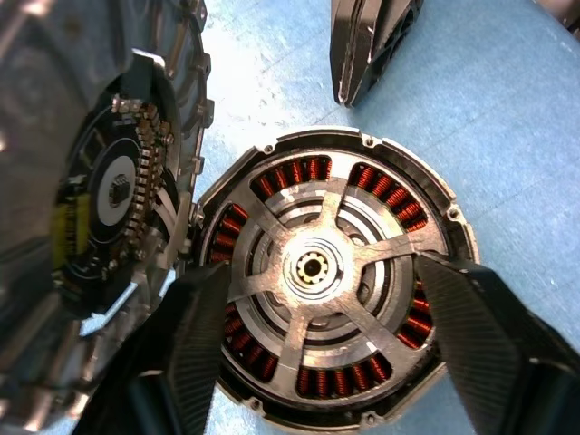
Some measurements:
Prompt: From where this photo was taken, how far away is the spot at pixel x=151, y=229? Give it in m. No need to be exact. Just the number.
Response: 0.10

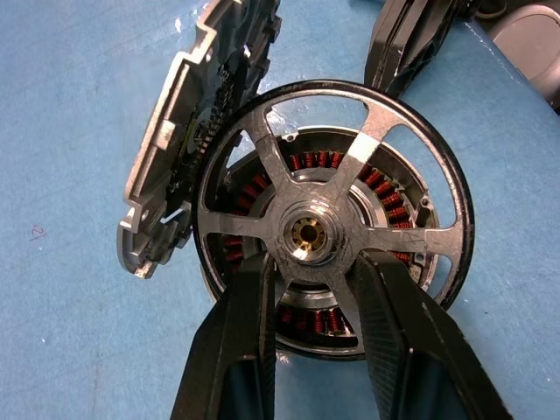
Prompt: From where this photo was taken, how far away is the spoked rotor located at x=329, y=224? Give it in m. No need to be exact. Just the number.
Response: 0.09

